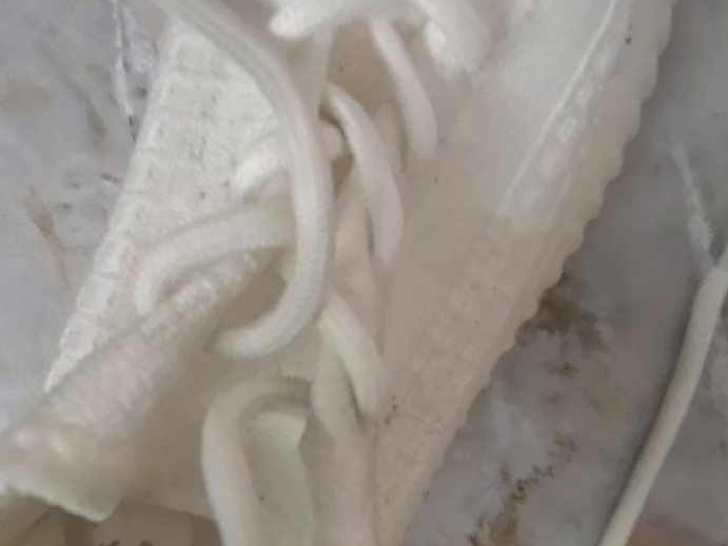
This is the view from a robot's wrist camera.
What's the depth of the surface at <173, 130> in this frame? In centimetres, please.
12.4 cm.
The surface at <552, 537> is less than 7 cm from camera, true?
Nope.
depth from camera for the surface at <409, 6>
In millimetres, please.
122 mm.
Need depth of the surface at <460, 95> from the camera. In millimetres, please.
126 mm.
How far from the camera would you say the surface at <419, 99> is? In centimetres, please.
12.4 cm.
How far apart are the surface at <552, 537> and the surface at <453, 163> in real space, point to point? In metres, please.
0.088 m.
